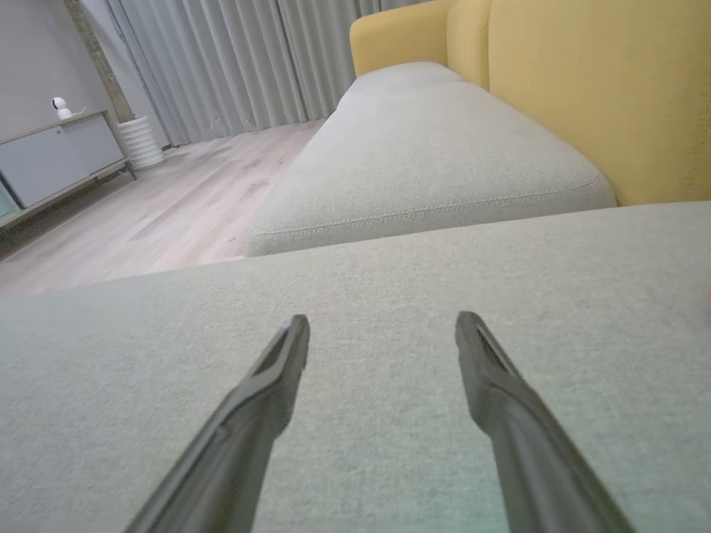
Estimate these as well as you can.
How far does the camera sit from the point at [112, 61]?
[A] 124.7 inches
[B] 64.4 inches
[A]

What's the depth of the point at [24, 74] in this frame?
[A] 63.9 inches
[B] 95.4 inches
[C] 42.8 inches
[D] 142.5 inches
[B]

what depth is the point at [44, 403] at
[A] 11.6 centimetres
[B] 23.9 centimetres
[B]

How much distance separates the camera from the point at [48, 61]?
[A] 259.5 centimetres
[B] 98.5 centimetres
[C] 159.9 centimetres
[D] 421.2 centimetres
[A]

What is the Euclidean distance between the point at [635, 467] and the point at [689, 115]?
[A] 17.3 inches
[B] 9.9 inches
[A]

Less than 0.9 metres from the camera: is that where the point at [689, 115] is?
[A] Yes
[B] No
[A]

